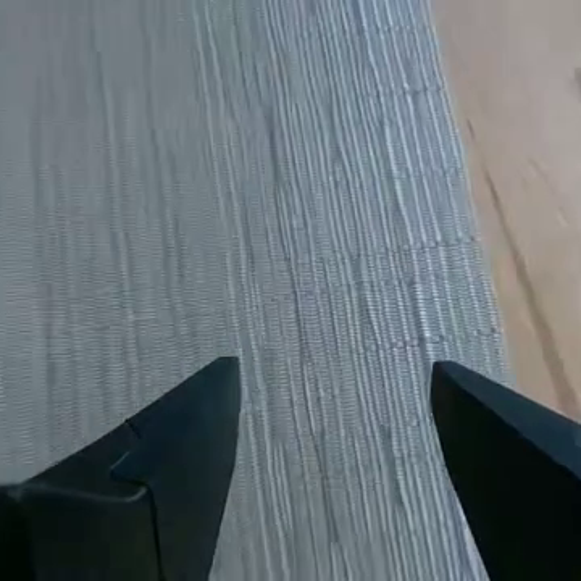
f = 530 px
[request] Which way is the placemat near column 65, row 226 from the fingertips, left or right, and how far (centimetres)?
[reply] That's 8.4 cm to the left.
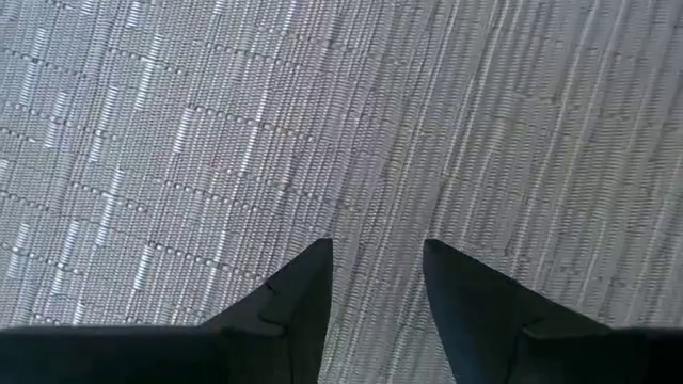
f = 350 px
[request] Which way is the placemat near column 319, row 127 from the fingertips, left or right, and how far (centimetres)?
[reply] That's 2.0 cm to the left.
